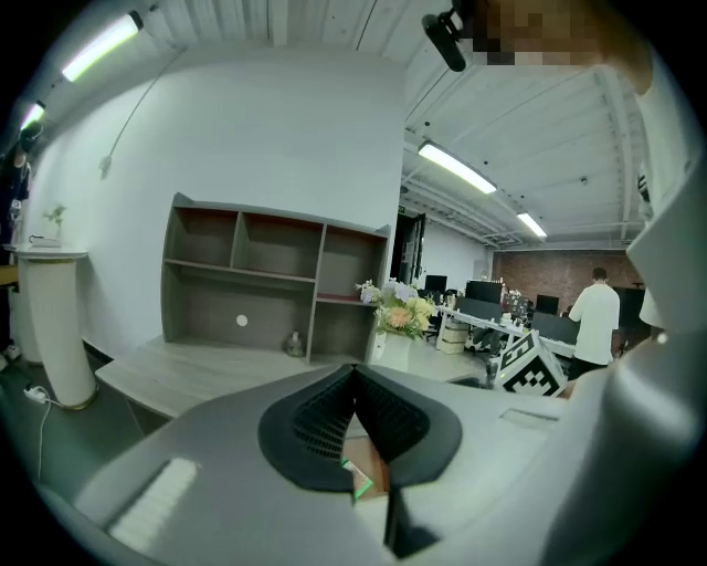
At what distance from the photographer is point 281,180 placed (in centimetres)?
61.7

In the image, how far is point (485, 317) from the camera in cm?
180.8

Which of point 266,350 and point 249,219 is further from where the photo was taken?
point 266,350

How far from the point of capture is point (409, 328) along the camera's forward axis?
1.281 ft

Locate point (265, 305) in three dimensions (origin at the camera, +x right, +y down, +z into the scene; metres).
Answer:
(-0.359, 0.096, 0.641)

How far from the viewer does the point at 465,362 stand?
2092 mm

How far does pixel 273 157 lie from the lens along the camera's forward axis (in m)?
0.595

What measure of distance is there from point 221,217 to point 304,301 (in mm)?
487

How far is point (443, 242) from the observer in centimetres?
357.4

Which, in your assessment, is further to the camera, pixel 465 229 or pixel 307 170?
pixel 465 229

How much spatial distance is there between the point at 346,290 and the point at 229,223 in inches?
22.30

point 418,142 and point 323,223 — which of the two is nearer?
point 323,223

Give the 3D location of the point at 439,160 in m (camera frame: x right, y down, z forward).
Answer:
(0.890, -1.251, 1.371)

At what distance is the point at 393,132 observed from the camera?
0.727 metres

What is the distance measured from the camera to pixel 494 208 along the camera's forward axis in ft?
8.026

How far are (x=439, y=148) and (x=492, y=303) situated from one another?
74.35 inches

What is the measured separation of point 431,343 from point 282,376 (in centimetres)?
305.4
